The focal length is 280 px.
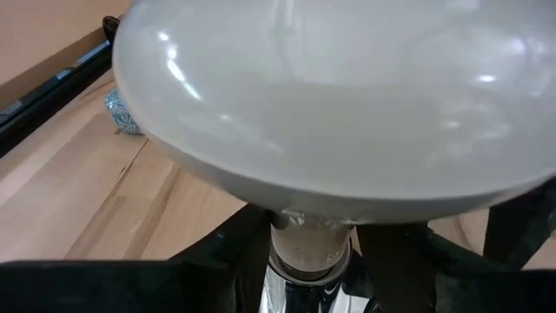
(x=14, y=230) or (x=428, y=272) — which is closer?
(x=428, y=272)

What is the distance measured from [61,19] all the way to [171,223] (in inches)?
21.87

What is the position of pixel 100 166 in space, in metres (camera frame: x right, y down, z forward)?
(-0.182, 0.007, 0.282)

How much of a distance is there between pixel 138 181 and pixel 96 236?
0.204 feet

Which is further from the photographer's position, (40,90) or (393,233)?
(40,90)

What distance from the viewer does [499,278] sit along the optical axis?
0.04 metres

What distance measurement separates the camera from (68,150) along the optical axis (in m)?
0.30

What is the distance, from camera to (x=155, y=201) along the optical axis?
0.828 feet

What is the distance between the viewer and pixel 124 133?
0.32m

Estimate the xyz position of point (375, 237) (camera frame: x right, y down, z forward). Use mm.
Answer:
(28, 23, 83)

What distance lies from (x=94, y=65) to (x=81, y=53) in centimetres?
6.8

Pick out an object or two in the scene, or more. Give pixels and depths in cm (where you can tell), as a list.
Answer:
- silvery socket (304, 291)
- globe (330, 96): 5.6 cm

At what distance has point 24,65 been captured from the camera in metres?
0.40

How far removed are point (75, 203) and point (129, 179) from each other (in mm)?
48

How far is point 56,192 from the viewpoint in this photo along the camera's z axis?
10.10 inches

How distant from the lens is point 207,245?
6.6 centimetres

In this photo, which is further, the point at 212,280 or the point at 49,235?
the point at 49,235

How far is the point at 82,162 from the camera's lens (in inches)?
11.28
